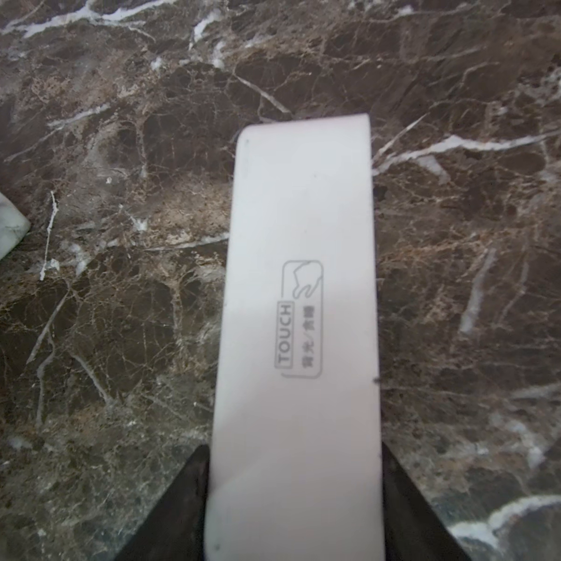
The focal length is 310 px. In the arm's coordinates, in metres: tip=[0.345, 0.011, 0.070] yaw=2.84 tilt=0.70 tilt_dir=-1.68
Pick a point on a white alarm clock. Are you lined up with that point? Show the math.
White alarm clock: pixel (301, 243)
Going straight down, the gripper lands at: (310, 421)
Error right in the picture ~ 0.006 m (measured parallel to the ground, though from here the point appears left of the landing spot)
Error up in the picture ~ 0.059 m
Picture right, in the arm's axes = (cos(yaw), sin(yaw)) = (cos(2.84), sin(2.84)) = (-0.955, 0.297)
Picture up, in the arm's axes = (-sin(yaw), cos(yaw)) = (-0.297, -0.955)
Move = error right * picture right + error up * picture up = 0.006 * (-0.955, 0.297) + 0.059 * (-0.297, -0.955) = (-0.023, -0.055) m
Target = tip + move = (0.345, 0.011) + (-0.023, -0.055) = (0.322, -0.044) m
Length of the move = sqrt((-0.023)**2 + (-0.055)**2) = 0.060 m
Lined up (within 0.02 m)? 0.060 >= 0.02, so no
